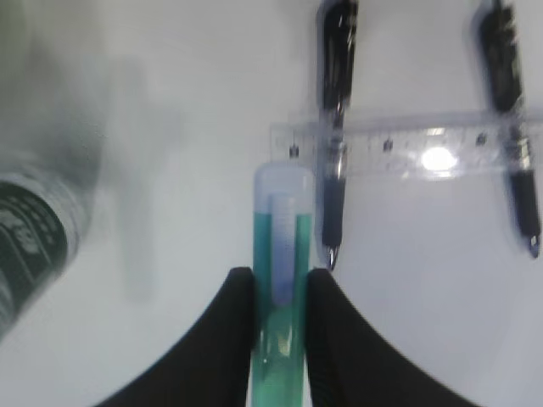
Can you tell how far the spot at (159, 333) is from the camera? Answer in a sentence. -> Measured from the camera, the spot at (159, 333) is 25.1 cm away.
The spot at (408, 348) is how far from the camera? Answer in a sentence. -> The depth of the spot at (408, 348) is 26.4 cm.
Please tell me the depth of the spot at (61, 164) as seen from the camera. Answer in a sentence. -> The spot at (61, 164) sits 22.1 cm from the camera.
From where this photo was taken, how far away is the spot at (495, 153)? Answer in a sentence. -> The range from the camera to the spot at (495, 153) is 22.9 cm.
From the camera, how far is the spot at (293, 156)? Answer in a sentence. -> Along the camera's viewing axis, the spot at (293, 156) is 22.6 cm out.
How far away from the viewer does the spot at (50, 162) sit? Answer in a sentence. -> The range from the camera to the spot at (50, 162) is 22.0 cm.
